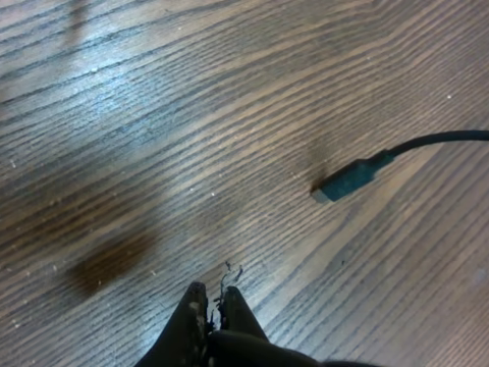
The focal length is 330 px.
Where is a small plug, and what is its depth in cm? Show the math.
Position in the image: (355, 174)
Endpoints: (346, 165), (359, 187)
Size in pixels = sqrt((359 - 346)^2 + (187 - 165)^2) = 26 px
Physical size: about 1.3 cm
Distance = focal length * physical size / size in pixels = 330 * 1.3 / 26 = 16.5 cm
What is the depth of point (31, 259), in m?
0.13
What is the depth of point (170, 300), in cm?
14.6
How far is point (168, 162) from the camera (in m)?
0.14
